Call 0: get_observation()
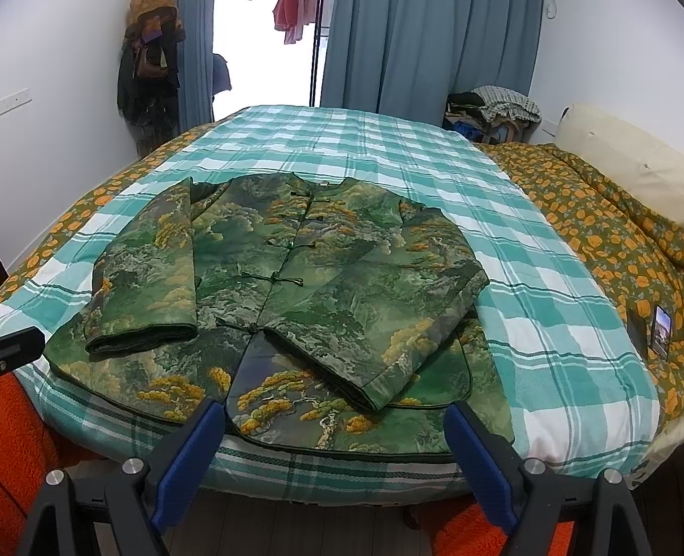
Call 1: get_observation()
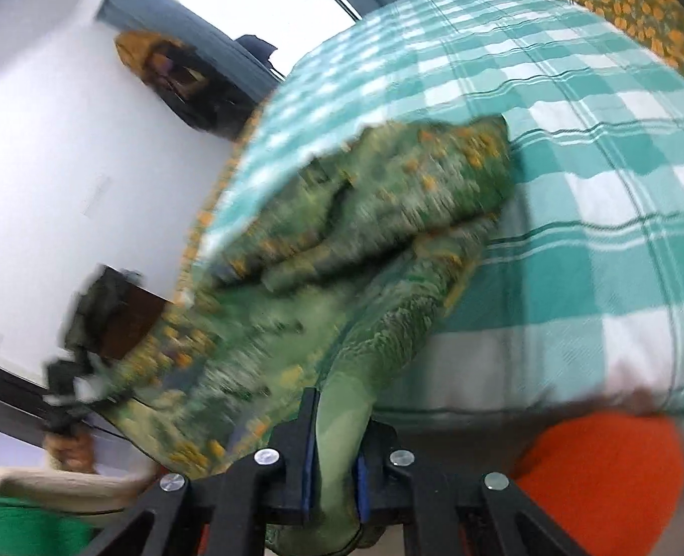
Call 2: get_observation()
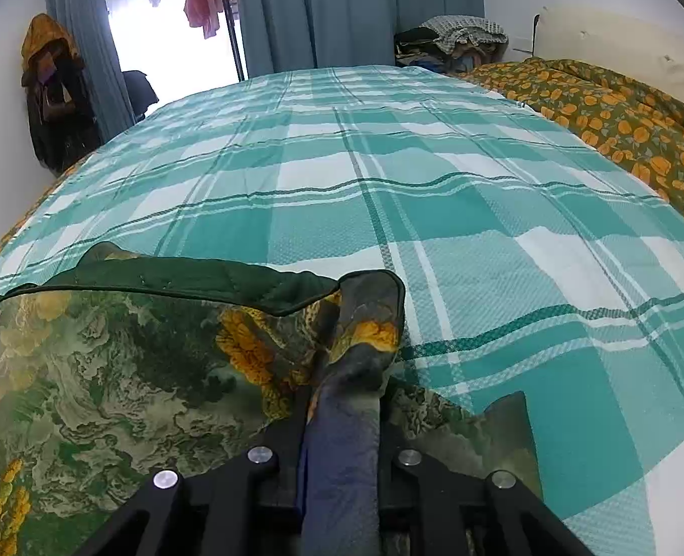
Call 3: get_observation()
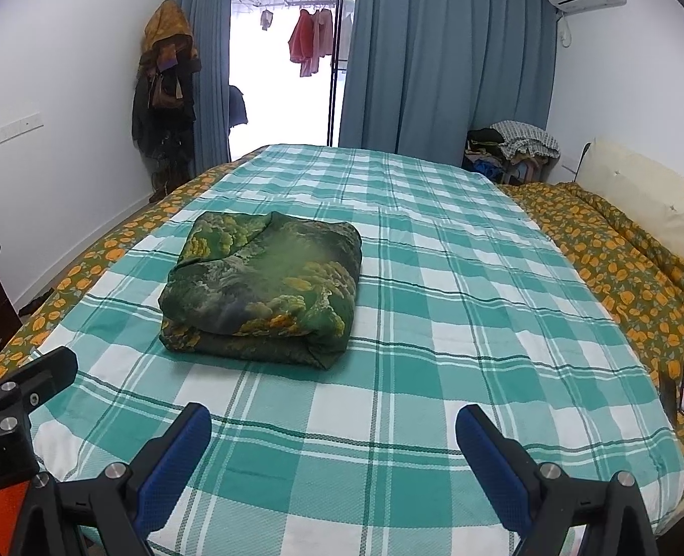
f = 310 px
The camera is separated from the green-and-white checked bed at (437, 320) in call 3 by 519 mm.
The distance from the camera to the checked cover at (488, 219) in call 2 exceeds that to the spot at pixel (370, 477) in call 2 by 158 mm.
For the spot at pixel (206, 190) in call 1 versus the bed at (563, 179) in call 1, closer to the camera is the bed at (563, 179) in call 1.
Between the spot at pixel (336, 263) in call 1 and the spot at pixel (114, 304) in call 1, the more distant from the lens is the spot at pixel (114, 304) in call 1.
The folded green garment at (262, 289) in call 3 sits 380 mm from the camera.
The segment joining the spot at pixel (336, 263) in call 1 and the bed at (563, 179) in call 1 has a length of 299 mm.
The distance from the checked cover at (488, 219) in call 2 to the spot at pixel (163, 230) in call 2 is 283 mm.
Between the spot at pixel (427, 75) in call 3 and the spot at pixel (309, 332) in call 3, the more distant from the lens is the spot at pixel (427, 75) in call 3.
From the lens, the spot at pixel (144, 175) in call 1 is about 1896 mm away.
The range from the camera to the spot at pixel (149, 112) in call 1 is 1893 mm.
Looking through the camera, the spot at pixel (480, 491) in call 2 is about 56 mm away.
